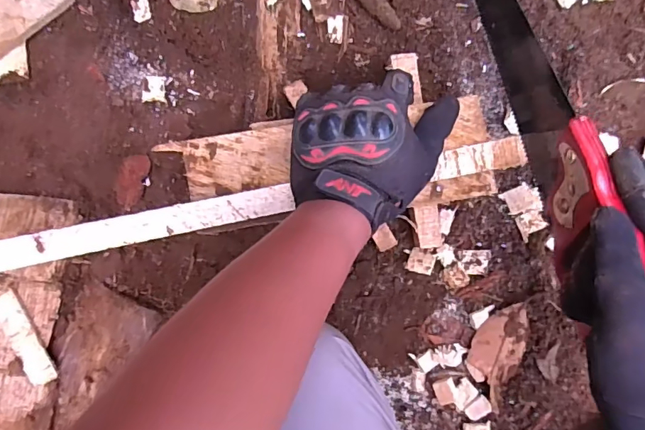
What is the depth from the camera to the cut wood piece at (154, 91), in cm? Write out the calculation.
Edge pixels: (155, 75), (155, 103)
Actual size across the view ≈ 2.9 cm
Size in pixels = 103 - 75 = 28 px
Focal length ≈ 480 px
Depth = focal length * actual size / size in pixels = 480 * 2.9 / 28 = 49.7 cm
